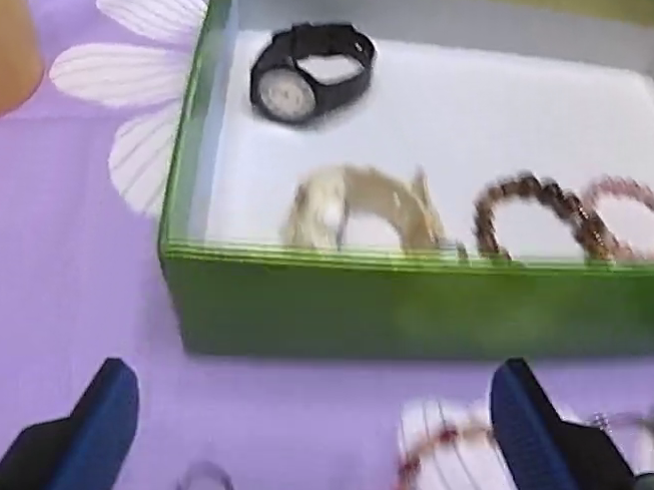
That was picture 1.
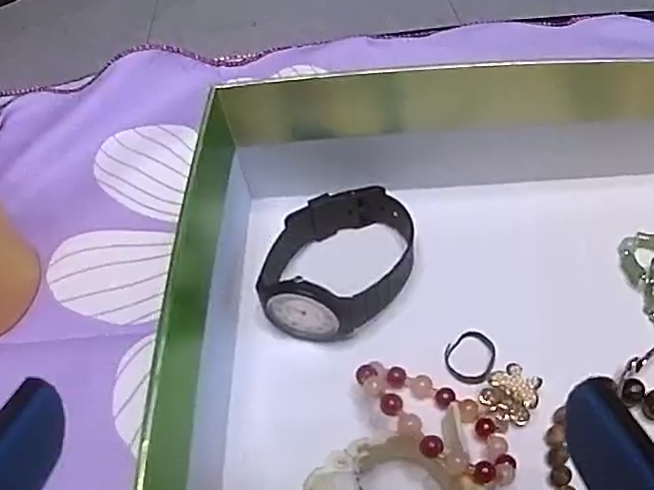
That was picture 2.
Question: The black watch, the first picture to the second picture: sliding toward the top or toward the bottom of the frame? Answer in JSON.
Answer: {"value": "toward the bottom"}

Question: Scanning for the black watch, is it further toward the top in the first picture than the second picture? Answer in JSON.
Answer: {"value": "yes"}

